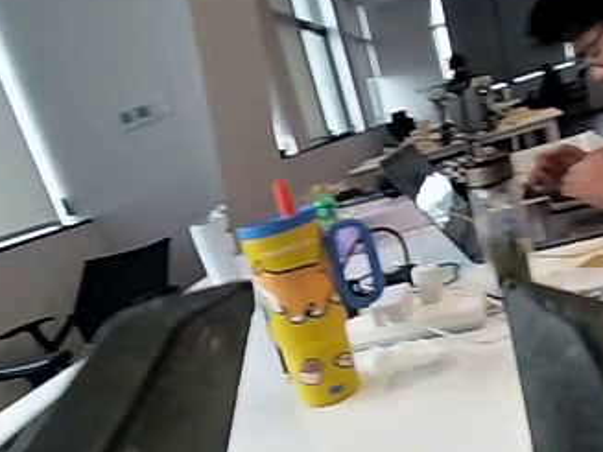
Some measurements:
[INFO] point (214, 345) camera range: 8.2 cm
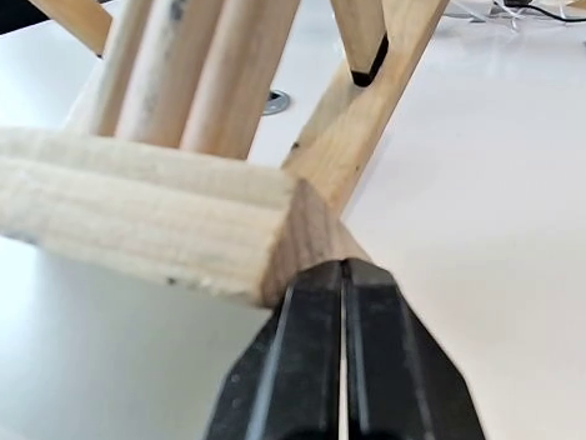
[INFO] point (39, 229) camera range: 9.2 cm
